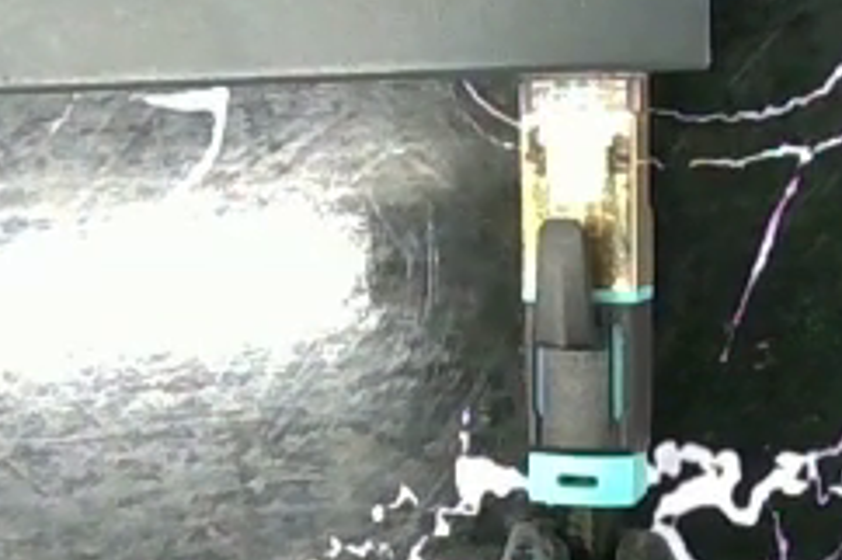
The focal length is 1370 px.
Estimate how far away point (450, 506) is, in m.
0.16
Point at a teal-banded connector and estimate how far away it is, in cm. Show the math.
Location: (582, 123)
Edge pixels: (523, 291), (652, 289)
Size in pixels = sqrt((652 - 523)**2 + (291 - 289)**2) = 129 px
Real size ~ 1.3 cm
Depth = focal length * real size / size in pixels = 1370 * 1.3 / 129 = 13.8 cm
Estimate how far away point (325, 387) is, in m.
0.15
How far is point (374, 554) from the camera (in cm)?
15.8
